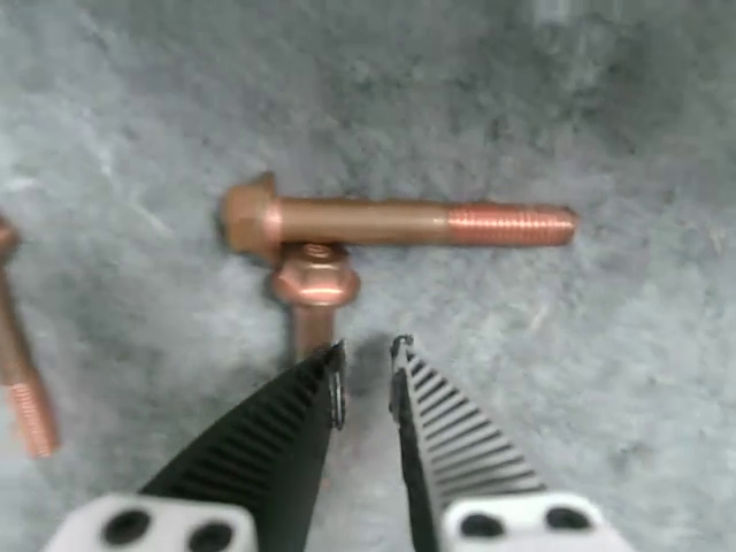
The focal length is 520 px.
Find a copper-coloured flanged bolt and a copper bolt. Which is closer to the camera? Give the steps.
Copper-coloured flanged bolt: at (261, 221), depth ~ 11.1 cm
Copper bolt: at (18, 374), depth ~ 13.8 cm
Comparison: 11.1 < 13.8
Answer: copper-coloured flanged bolt
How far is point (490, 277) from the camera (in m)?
0.124
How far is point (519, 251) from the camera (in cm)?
12.1
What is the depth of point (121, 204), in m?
0.122
